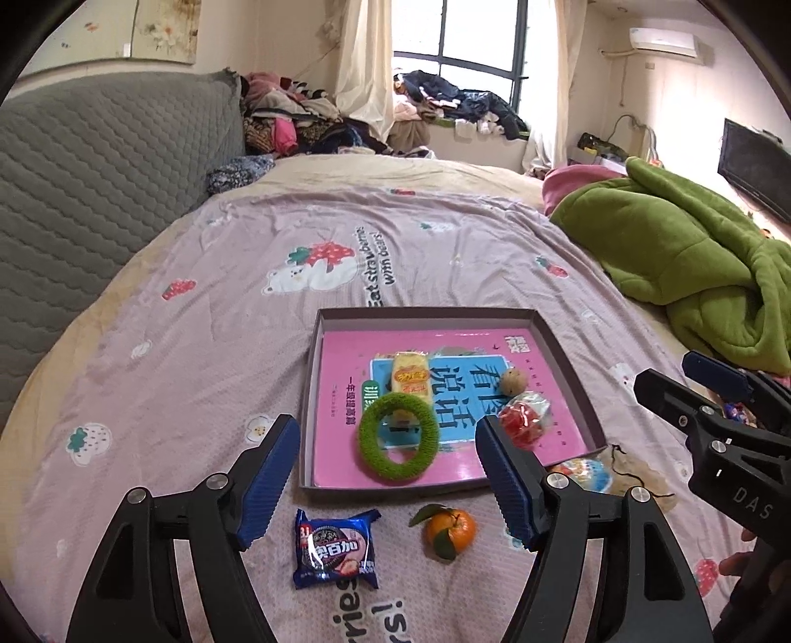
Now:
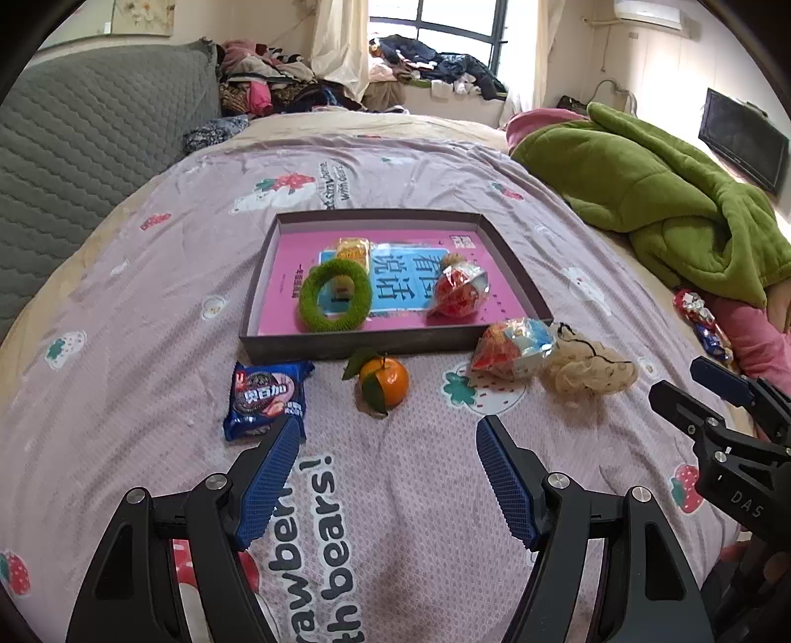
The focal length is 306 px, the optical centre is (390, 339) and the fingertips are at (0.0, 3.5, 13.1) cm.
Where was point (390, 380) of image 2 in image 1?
[459, 532]
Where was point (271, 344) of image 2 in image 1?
[334, 492]
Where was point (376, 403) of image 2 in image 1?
[445, 554]
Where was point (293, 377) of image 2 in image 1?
[363, 533]
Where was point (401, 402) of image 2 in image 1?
[466, 547]
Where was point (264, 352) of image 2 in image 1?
[324, 495]
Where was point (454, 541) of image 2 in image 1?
out of view
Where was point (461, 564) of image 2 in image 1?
out of view
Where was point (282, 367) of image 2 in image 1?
[349, 521]
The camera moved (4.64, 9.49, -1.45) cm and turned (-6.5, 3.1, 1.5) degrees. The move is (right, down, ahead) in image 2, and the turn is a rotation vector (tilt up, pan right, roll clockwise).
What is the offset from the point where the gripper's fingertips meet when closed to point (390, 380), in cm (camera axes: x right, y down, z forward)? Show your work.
In image 1: (459, 532)
Lens distortion: too large to triangulate
Depth ≈ 22.5 cm
Right of the camera = (x - centre x) · depth / focal length = (390 - 390) · 22.5 / 306 = 0.0 cm
Down from the camera = (y - centre y) · depth / focal length = (380 - 339) · 22.5 / 306 = 3.0 cm
From the fingertips = (right, down, depth) - fingertips = (0.0, 3.0, 22.5) - (0.0, 3.5, 13.1) = (0.0, -0.5, 9.4) cm
Is that point where the fingertips would close? no
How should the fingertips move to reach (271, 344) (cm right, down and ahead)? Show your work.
In image 1: (334, 492)
Lens distortion: too large to triangulate
Depth ≈ 24.4 cm
Right of the camera ≈ -10.0 cm
Down from the camera ≈ 0.4 cm
From the fingertips = (right, down, depth) - fingertips = (-10.0, 0.4, 24.4) - (0.0, 3.5, 13.1) = (-10.0, -3.1, 11.3) cm
Is that point where the fingertips would close? no
